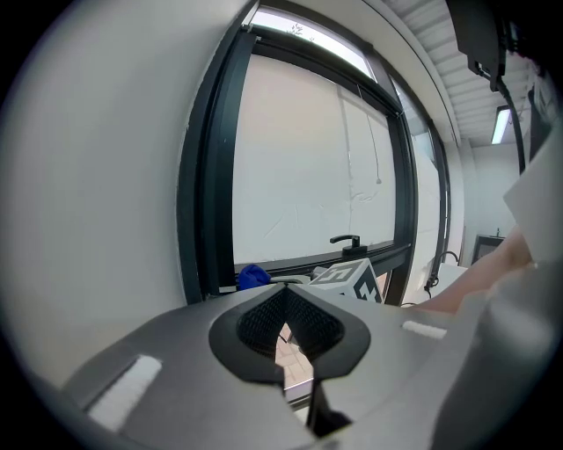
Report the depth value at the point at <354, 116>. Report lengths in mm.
454 millimetres

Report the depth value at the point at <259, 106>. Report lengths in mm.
316 millimetres

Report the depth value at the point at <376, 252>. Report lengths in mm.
441 millimetres

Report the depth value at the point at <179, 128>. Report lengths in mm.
169 millimetres

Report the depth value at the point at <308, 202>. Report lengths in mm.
389 millimetres

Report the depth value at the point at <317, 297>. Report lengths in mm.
82 millimetres

